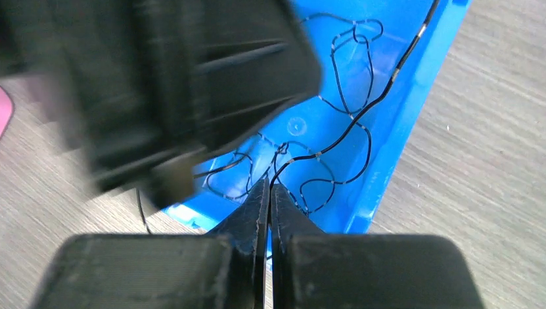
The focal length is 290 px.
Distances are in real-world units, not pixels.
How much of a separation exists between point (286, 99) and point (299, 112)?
16.5 cm

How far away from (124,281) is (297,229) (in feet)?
0.195

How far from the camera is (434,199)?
0.247 metres

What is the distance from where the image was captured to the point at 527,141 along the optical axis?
0.235 metres

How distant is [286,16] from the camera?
95 mm

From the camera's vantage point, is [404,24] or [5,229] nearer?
[404,24]

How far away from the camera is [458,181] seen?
0.800 feet

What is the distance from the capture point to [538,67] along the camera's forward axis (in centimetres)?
23.7

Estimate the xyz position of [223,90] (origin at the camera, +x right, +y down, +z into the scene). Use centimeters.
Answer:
(-1.5, -1.9, 8.6)

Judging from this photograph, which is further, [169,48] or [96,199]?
[96,199]

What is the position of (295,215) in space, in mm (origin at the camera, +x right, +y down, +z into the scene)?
(8, 21, 96)

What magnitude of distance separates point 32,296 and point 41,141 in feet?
0.580

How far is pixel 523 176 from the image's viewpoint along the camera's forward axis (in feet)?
0.769

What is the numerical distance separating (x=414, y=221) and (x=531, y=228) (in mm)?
91

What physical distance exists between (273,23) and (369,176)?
0.095m

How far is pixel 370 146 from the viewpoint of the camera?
0.254 m

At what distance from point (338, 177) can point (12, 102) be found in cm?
39.3

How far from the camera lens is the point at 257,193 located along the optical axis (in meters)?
0.123

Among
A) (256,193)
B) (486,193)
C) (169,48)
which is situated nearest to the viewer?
(169,48)

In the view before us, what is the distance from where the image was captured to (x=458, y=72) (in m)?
0.249

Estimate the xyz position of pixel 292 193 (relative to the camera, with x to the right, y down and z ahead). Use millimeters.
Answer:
(18, 37, 270)

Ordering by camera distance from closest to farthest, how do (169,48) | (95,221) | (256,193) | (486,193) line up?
(169,48), (256,193), (486,193), (95,221)
